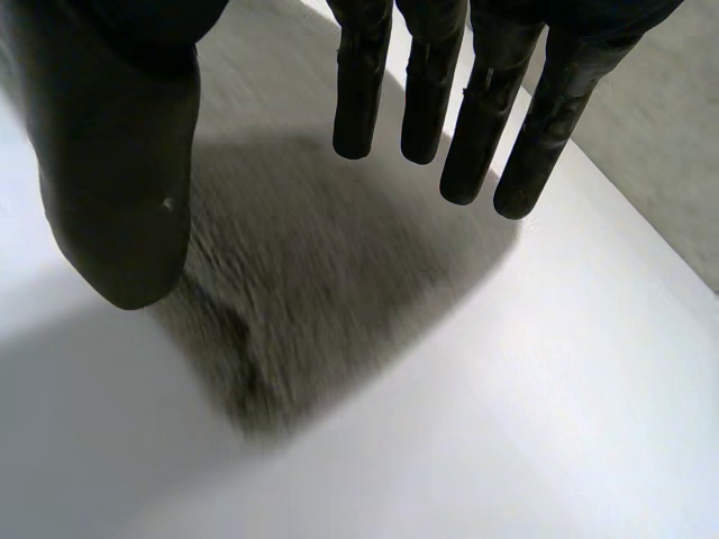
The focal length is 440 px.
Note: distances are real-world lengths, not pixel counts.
- Judging from the image, how far is pixel x=690, y=179 from pixel x=710, y=320?
- About 19.0 cm.
- In this photo, does pixel x=626, y=109 lie less than 40 cm from the point the shot was taken from? Return a boolean.
- False
- Find the real distance, not the image one, between pixel x=695, y=67 and pixel x=676, y=265.
- About 24.2 cm.
- Work out how far pixel x=640, y=218 is from the camera's viewpoint.
- About 59.6 cm.
- please estimate depth for pixel x=603, y=99
- About 59.4 cm.
- Estimate the distance that separates pixel x=603, y=99 and pixel x=640, y=218.
- About 16.9 cm.
- How far does the camera sit from pixel x=676, y=265?
- About 56.3 cm.
